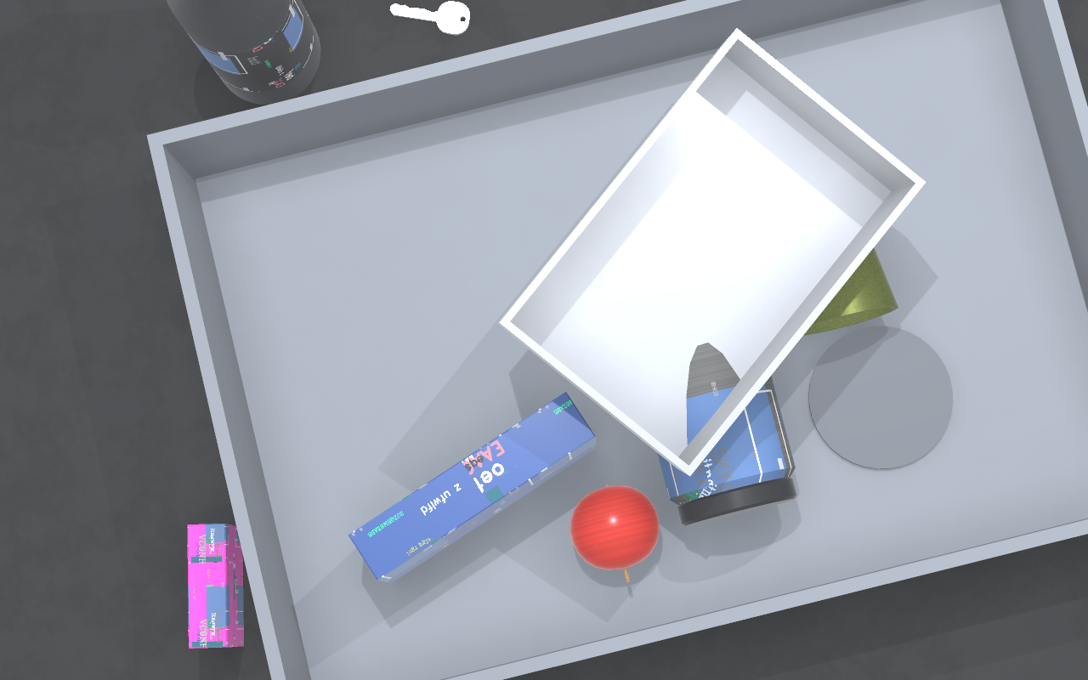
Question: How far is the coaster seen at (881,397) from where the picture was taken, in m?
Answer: In this image, the depth of the coaster seen at (881,397) is roughly 1.58m.

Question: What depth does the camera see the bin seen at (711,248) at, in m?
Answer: As far as I can tell, the bin seen at (711,248) is 1.51m from the camera.

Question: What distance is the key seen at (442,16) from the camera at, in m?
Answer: The z-distance from the camera to the key seen at (442,16) is 1.63m.

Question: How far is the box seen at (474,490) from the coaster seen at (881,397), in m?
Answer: The 3D distance between the box seen at (474,490) and the coaster seen at (881,397) comes to 0.30m.

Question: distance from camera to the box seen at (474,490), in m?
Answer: The camera sees the box seen at (474,490) at a depth of 1.49m.

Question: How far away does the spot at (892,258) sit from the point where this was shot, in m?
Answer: The estimated depth of the spot at (892,258) from the camera is 1.60m.

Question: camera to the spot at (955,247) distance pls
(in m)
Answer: From the lens, the spot at (955,247) is about 1.60m away.

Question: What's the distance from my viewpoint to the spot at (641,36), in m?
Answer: The depth of the spot at (641,36) is 1.53m.

